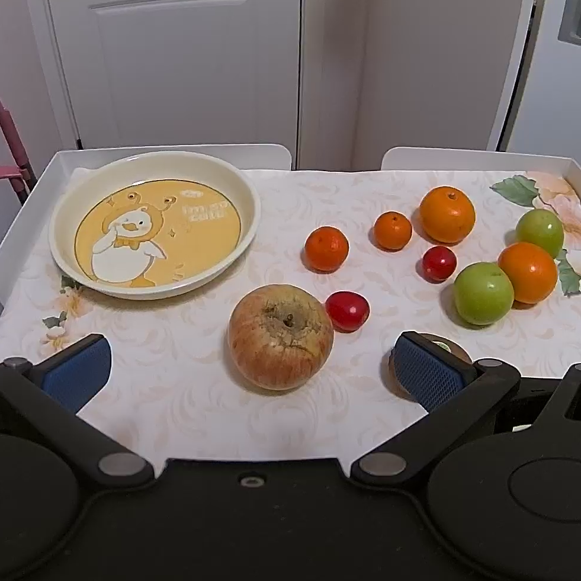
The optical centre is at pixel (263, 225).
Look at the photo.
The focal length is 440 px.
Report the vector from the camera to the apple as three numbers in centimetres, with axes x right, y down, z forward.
1.7, 6.3, 27.0
